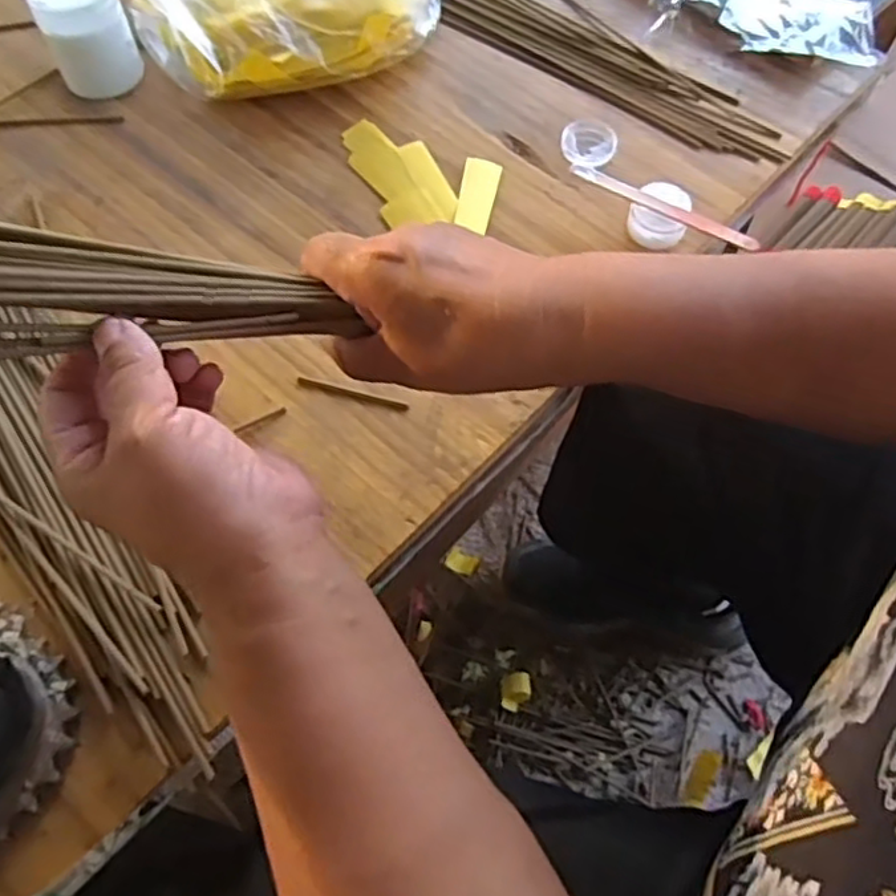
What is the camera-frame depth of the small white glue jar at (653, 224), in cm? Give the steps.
Edges: (660, 181), (660, 251)
Actual span parallel to the image plane ≈ 4.5 cm
Span in the image = 251 - 181 = 70 px
Focal length ≈ 760 px
Depth = focal length · actual span / span in the image = 760 · 4.5 / 70 = 48.9 cm
